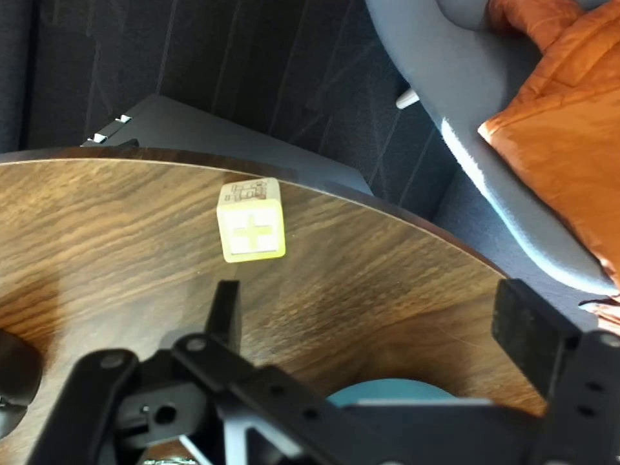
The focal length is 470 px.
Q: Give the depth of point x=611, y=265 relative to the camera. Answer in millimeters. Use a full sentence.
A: In this image, the depth of point x=611, y=265 is roughly 588 mm.
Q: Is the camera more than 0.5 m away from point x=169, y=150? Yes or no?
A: no
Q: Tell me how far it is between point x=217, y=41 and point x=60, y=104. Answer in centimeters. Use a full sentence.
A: The estimated distance from point x=60, y=104 to point x=217, y=41 is 44.5 cm.
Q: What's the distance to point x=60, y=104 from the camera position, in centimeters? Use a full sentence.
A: Relative to the camera, point x=60, y=104 sits at a depth of 120.0 cm.
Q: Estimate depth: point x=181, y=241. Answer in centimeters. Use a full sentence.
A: Point x=181, y=241 appears at a camera distance of 25.3 cm.
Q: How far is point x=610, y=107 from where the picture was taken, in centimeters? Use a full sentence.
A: Point x=610, y=107 lies at roughly 64.1 cm from the camera.
